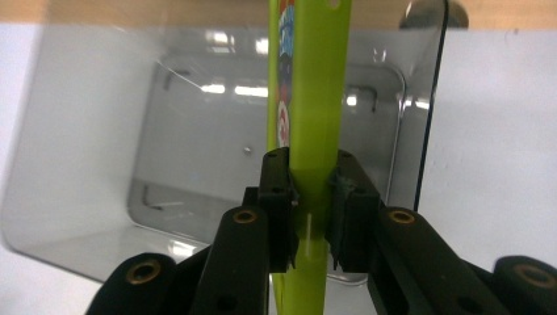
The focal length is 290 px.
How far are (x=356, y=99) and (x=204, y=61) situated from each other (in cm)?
13.8

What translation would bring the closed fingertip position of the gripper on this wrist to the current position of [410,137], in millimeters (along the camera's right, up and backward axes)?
(85, 21, -89)

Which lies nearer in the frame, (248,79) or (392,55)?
(392,55)

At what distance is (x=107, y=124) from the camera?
0.280m

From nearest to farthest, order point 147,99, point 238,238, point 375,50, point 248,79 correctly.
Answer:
point 238,238 < point 375,50 < point 248,79 < point 147,99

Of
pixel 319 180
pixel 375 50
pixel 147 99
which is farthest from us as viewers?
pixel 147 99

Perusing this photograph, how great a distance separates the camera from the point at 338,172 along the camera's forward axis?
0.085 metres

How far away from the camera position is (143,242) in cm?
25.6

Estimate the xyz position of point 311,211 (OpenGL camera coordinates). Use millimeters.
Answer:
(10, -17, -87)

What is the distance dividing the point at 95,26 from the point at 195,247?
252 mm

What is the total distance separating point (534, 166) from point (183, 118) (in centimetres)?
26.2

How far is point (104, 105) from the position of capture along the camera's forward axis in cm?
28.3

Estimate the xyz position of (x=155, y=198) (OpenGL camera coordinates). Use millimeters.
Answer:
(-110, -38, -256)

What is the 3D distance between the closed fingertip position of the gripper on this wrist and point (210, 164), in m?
0.147

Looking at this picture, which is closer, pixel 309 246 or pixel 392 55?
pixel 309 246

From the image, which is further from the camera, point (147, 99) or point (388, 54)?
point (147, 99)

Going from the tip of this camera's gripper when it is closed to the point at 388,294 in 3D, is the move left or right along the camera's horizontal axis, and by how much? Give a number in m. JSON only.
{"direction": "right", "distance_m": 0.017}

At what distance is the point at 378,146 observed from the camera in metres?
0.208

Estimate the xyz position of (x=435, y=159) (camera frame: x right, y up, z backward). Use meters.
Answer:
(0.109, -0.002, -0.197)

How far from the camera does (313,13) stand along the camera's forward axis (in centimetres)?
6.9

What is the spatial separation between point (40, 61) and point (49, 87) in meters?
0.036

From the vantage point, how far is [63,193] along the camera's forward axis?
28.7cm

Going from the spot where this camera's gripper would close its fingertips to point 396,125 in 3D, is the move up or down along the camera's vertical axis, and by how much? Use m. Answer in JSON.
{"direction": "up", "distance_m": 0.029}

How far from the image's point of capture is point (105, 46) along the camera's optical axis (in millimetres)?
290

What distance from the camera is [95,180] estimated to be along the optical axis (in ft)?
0.911

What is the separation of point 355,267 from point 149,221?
0.741 feet

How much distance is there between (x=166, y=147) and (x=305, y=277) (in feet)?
0.671
